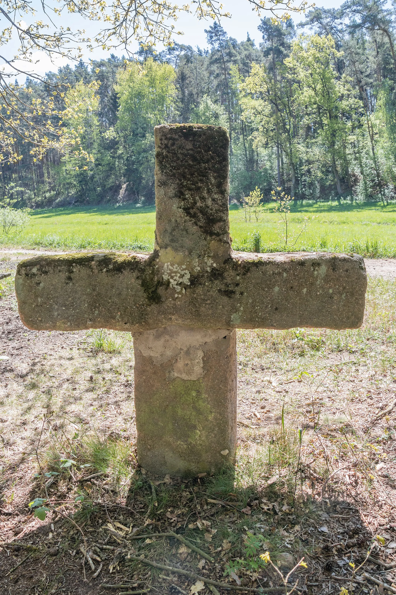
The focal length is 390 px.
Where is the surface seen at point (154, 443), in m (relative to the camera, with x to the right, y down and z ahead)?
(-0.32, 1.08, 2.87)

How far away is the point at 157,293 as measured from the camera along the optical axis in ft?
8.38

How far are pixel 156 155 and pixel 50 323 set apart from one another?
132cm

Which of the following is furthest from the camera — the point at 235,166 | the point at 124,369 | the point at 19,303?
the point at 235,166

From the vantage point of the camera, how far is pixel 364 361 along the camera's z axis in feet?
15.4

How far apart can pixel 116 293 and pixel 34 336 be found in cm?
421

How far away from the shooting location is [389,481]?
104 inches

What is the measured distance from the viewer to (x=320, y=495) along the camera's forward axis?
257 cm

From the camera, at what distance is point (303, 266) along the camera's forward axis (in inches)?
95.3

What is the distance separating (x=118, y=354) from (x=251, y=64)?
1567 inches

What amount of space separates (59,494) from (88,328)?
1.22m

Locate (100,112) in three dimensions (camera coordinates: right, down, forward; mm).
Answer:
(-16246, -30676, 64188)

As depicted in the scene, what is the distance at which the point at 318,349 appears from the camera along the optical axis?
5227 millimetres

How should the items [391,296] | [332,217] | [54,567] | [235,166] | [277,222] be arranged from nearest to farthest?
1. [54,567]
2. [391,296]
3. [277,222]
4. [332,217]
5. [235,166]

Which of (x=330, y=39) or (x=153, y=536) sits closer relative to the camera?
(x=153, y=536)

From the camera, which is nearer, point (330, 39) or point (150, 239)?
point (150, 239)

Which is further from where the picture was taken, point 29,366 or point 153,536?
point 29,366

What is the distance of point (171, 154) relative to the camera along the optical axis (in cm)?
248

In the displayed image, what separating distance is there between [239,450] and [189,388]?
78 centimetres

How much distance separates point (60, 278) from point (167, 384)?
104cm

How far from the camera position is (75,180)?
183 ft

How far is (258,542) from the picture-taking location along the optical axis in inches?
83.1

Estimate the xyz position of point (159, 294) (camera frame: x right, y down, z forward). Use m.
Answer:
(-0.26, -0.02, 2.55)
